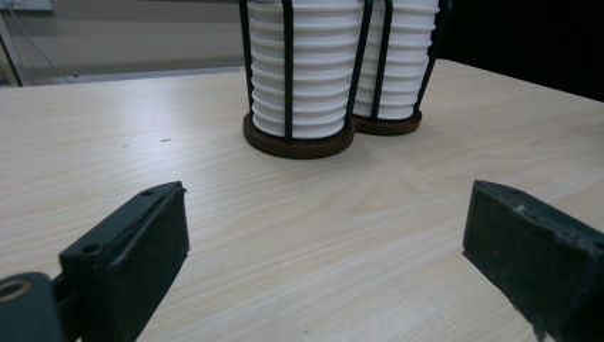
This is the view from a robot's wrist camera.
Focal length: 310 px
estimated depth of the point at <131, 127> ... 28.4 centimeters
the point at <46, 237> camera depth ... 16.6 centimeters
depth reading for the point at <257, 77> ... 25.4 centimeters
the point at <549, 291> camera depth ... 6.7 centimeters
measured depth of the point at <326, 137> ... 27.0 centimeters
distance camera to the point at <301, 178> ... 23.5 centimeters
